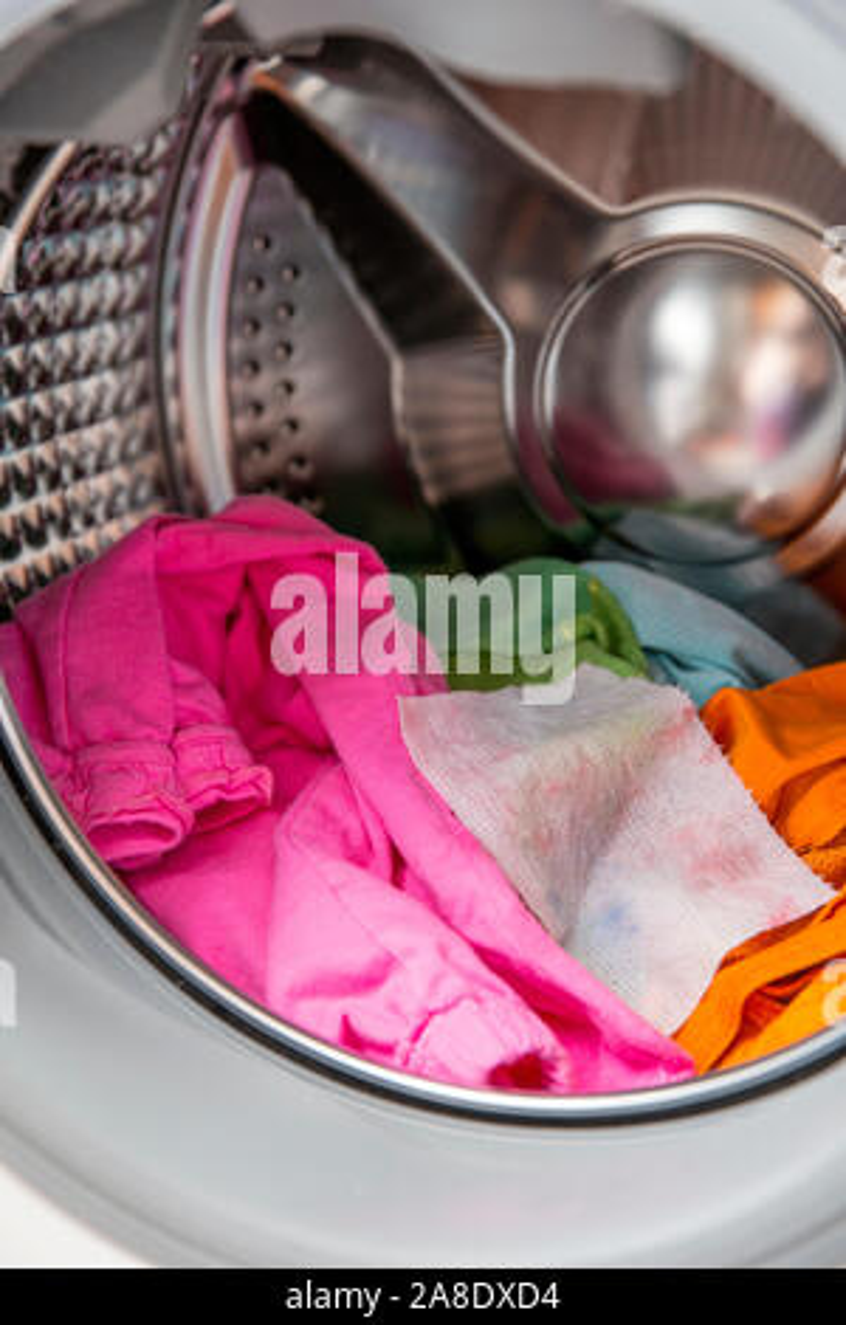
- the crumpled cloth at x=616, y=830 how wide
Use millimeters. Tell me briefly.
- Width-wise, the crumpled cloth at x=616, y=830 comes in at 118mm.
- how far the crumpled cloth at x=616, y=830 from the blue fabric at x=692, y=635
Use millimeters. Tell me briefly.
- distance from the crumpled cloth at x=616, y=830 to the blue fabric at x=692, y=635 is roughly 141mm
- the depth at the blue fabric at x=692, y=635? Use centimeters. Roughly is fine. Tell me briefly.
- The camera is separated from the blue fabric at x=692, y=635 by 113cm.
